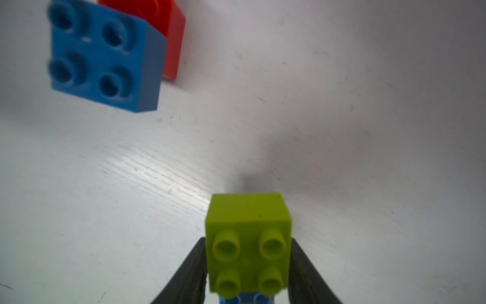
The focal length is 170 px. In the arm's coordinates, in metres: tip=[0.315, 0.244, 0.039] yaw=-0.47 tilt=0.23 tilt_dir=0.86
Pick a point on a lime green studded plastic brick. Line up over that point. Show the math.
Lime green studded plastic brick: at (249, 210)
Going straight down, the gripper lands at: (241, 214)
Gap right in the image ~ 0.002 m
Gap up in the image ~ 0.032 m
Image right, in the arm's axes = (cos(yaw), sin(yaw)) = (cos(-0.47), sin(-0.47)) = (0.892, -0.453)
Image up, in the arm's axes = (-sin(yaw), cos(yaw)) = (0.453, 0.892)
Move = gap right * image right + gap up * image up = 0.002 * (0.892, -0.453) + 0.032 * (0.453, 0.892) = (0.016, 0.028) m
New position = tip + move = (0.315, 0.244) + (0.016, 0.028) = (0.331, 0.272) m
Distance to move = sqrt(0.016**2 + 0.028**2) = 0.032 m
Already lined up (within 0.02 m)? 0.032 >= 0.02, so no
